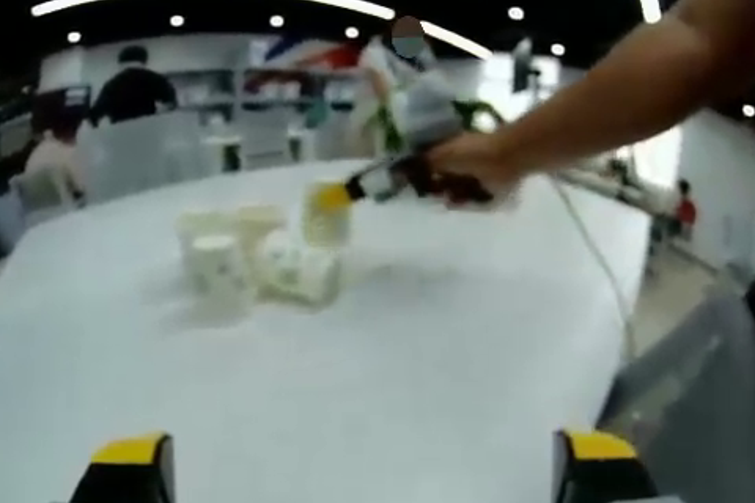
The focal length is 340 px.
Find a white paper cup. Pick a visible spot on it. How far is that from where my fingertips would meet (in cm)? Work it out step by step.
Where the fingertips would meet: at (343, 425), depth ≈ 12.4 cm
White paper cup: at (298, 271), depth ≈ 35.3 cm
Forward = object depth − fingertip depth = 35.3 − 12.4 = 22.9 cm
Right of the fingertips ≈ -5.3 cm
Down from the fingertips ≈ -7.7 cm
Total distance = √(forward² + right² + down²) = √(22.9² + (-5.3)² + (-7.7)²) = 24.7 cm
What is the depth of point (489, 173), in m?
0.318
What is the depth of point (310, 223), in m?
0.406
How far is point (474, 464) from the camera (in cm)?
20.5
